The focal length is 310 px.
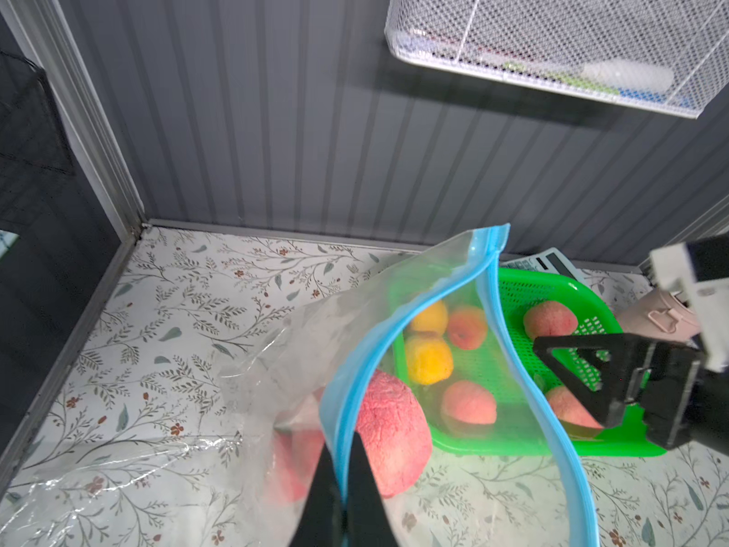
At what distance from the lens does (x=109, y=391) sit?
1.283ft

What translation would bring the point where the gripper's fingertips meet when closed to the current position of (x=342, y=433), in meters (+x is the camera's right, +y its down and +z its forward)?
(0.000, -0.012, -0.018)

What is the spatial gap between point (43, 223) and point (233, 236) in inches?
10.66

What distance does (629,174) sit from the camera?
1.999 ft

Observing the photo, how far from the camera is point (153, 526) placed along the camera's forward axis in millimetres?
325

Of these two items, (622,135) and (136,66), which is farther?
(622,135)

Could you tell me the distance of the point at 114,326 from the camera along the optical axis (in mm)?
443

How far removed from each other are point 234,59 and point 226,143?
123 millimetres

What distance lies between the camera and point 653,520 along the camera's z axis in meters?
0.445

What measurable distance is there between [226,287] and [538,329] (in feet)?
1.764

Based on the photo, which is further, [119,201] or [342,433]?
[119,201]

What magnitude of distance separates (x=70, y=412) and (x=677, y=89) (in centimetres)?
82.2

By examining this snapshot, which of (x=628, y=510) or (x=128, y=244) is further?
(x=128, y=244)

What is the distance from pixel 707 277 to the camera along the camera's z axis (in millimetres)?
228

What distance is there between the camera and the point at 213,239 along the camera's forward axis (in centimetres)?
58.0

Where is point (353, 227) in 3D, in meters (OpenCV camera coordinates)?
(-0.024, -0.090, 0.643)

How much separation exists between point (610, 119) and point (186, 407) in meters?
0.772

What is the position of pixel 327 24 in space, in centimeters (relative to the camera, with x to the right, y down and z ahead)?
(-4.8, -30.0, 39.1)

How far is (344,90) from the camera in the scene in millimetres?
451

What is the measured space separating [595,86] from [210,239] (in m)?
0.618

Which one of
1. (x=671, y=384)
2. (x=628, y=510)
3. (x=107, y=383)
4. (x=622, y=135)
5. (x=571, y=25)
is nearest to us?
(x=671, y=384)

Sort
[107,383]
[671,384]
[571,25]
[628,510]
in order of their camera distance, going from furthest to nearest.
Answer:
1. [628,510]
2. [107,383]
3. [571,25]
4. [671,384]

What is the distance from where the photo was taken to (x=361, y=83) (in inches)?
17.55

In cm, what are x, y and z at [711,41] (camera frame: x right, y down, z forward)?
(37.3, -23.5, 35.3)

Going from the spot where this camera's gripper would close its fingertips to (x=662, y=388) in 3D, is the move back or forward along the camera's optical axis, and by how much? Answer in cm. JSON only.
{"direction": "forward", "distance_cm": 12.1}

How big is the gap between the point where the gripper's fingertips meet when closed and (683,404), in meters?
0.243

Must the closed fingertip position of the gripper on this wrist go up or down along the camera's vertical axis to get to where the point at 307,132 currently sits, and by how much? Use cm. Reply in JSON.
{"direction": "up", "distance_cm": 26.4}
